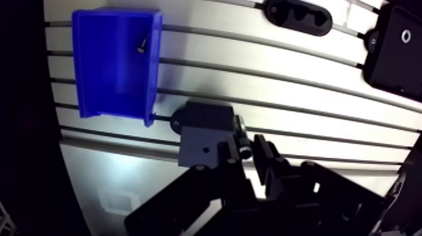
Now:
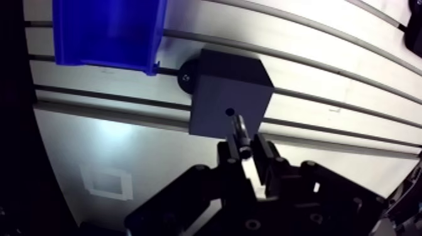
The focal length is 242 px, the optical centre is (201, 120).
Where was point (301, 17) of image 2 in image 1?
[264, 70]
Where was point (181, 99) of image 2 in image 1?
[173, 138]
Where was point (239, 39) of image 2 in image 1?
[215, 93]
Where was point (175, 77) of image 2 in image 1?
[168, 122]
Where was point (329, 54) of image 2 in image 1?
[290, 97]
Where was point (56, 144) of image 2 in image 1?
[77, 171]
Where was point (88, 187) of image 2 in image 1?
[104, 206]
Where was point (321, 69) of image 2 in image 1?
[285, 109]
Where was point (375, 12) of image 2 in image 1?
[332, 56]
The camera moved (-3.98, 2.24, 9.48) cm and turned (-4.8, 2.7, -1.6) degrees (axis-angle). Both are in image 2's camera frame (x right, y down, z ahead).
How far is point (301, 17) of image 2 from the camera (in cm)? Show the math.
Match in image 1: (264, 70)
Lens distortion: too large to triangulate
Estimated depth ≈ 25.3 cm
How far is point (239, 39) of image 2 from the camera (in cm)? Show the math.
Match in image 1: (215, 93)
Lens distortion: too large to triangulate
Estimated depth ≈ 26.8 cm
